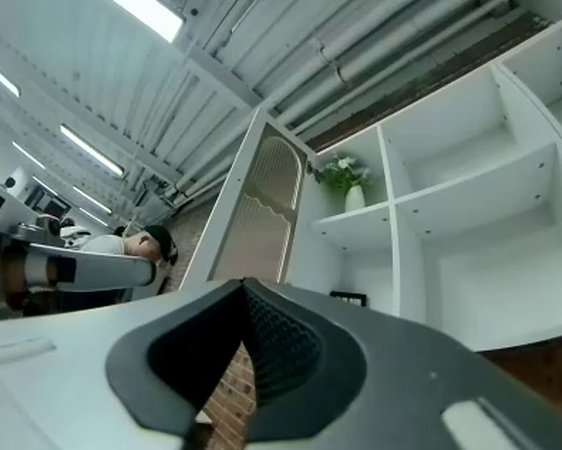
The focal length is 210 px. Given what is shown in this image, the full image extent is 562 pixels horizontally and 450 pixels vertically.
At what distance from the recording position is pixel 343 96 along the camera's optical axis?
3.845ft

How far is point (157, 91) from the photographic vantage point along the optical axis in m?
1.706

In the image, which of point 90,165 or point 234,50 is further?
point 90,165

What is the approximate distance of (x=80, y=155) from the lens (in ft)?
10.294

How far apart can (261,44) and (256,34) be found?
0.082m

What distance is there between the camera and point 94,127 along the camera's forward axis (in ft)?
6.889

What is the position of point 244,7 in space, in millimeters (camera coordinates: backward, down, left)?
(-985, -1455, 201)

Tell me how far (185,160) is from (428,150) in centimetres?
276.9

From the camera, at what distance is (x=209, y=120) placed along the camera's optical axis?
1.963 meters

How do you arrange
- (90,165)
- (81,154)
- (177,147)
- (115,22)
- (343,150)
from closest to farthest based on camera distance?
(343,150) < (115,22) < (177,147) < (81,154) < (90,165)

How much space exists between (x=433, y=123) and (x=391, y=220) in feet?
1.333

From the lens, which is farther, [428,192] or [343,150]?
[343,150]

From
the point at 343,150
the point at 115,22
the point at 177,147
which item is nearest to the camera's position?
the point at 343,150

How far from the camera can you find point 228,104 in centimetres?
176.0

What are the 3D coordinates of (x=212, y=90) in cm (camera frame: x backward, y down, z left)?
(-164.1, -122.0, 60.7)

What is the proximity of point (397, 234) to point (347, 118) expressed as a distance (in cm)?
113.7

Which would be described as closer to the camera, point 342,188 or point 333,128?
point 342,188

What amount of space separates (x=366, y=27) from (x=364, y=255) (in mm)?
1057

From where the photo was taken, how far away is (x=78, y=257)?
12.2 cm

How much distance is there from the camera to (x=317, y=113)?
1.319 meters

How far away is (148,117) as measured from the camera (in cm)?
204.2

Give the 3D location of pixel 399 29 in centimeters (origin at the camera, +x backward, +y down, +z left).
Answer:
(-75.2, -92.6, -64.4)

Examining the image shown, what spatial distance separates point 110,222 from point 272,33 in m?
6.064
